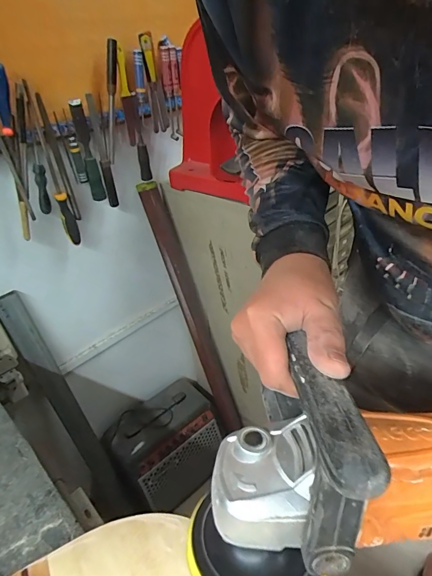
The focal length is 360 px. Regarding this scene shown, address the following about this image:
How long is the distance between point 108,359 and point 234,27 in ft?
2.825

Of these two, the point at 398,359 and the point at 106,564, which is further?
the point at 398,359

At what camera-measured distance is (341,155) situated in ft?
0.866

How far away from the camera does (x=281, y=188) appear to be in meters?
0.378

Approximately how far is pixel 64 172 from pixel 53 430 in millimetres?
647

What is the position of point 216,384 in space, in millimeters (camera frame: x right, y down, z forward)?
(1, 282, 1060)

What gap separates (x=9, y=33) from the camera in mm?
601

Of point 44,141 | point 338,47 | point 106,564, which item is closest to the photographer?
point 338,47

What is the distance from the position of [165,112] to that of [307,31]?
2.114 feet

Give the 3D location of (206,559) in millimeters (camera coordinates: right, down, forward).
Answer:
(-8, 223, 300)

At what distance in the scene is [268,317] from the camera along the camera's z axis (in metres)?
0.272

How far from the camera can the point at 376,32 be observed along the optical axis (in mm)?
206

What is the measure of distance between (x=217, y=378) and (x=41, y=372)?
465 mm

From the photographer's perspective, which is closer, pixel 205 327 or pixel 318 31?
pixel 318 31

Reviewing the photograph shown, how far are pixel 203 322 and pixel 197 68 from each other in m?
0.598

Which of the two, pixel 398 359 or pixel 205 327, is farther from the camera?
pixel 205 327

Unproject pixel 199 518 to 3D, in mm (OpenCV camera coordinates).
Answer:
(-15, 205, 324)

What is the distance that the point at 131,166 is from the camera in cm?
84.1

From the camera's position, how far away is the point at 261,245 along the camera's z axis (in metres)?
0.368

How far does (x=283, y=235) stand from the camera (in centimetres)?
34.5

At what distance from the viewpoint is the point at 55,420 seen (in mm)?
939

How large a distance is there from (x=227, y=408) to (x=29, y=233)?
2.365 feet

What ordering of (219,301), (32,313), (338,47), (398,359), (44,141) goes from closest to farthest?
(338,47)
(398,359)
(44,141)
(32,313)
(219,301)
